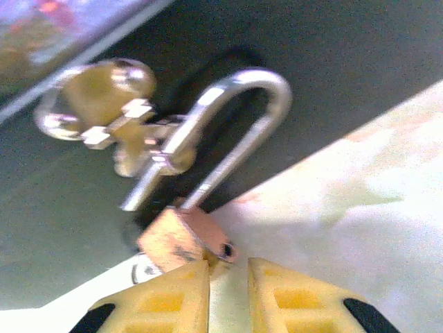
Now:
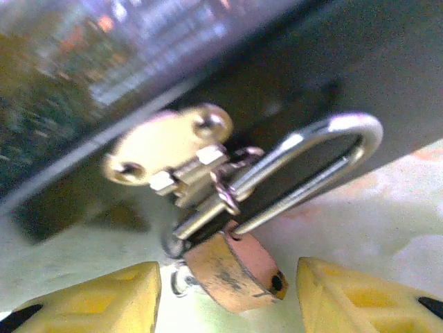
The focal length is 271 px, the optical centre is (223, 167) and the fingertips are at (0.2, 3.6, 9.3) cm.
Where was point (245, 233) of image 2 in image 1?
[193, 207]
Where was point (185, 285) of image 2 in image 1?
[145, 275]
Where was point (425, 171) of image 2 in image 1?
[356, 152]
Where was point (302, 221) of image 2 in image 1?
[252, 206]
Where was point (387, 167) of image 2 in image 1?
[325, 151]
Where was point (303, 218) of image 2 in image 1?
[253, 203]
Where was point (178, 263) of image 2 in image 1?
[139, 255]
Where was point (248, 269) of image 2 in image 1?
[200, 239]
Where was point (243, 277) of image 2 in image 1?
[196, 247]
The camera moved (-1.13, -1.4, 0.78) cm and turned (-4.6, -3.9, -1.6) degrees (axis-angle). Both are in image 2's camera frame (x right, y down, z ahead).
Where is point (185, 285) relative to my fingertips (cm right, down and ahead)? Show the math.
In image 1: (145, 275)
Lens distortion: small
With the camera's turn undone = (145, 275) rotated by (4.6, 3.9, 1.6) degrees = (164, 247)
Shift in y = 247 - 285 = -38 px
Pixels from centre = 247 - 167 = 80 px
Depth = (focal length * move down - pixels from centre * move ahead) / shift = (271 * (-1.4) - 80 * 0.78) / (-38) = (-379.4 - 62.4) / (-38) = -441.8 / (-38) = 11.6 cm
Right of the camera = (x - centre x) * depth / focal length = (185 - 223) * 11.6 / 271 = -1.6 cm
Down from the camera = (y - centre y) * depth / focal length = (285 - 167) * 11.6 / 271 = 5.1 cm
From the fingertips = (right, down, depth) - fingertips = (-1.6, 5.1, 11.6) - (0.2, 3.6, 9.3) = (-1.8, 1.5, 2.3) cm
Is that point where the fingertips would close? no
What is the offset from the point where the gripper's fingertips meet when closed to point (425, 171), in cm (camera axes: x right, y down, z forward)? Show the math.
In image 1: (356, 152)
Lens distortion: small
With the camera's turn undone = (356, 152) rotated by (4.6, 3.9, 1.6) degrees = (382, 133)
Shift in x = 382 - 425 = -43 px
Pixels from centre = 382 - 223 = 159 px
Depth = (focal length * move right - pixels from centre * move ahead) / shift = (271 * (-1.13) - 159 * 0.78) / (-43) = (-306.23 - 124.02) / (-43) = -430.25 / (-43) = 10.0 cm
Right of the camera: about 7.6 cm
Down from the camera: about 0.1 cm
From the fingertips = (right, down, depth) - fingertips = (7.6, 0.1, 10.0) - (0.2, 3.6, 9.3) = (7.4, -3.5, 0.7) cm
Is that point where the fingertips would close? no
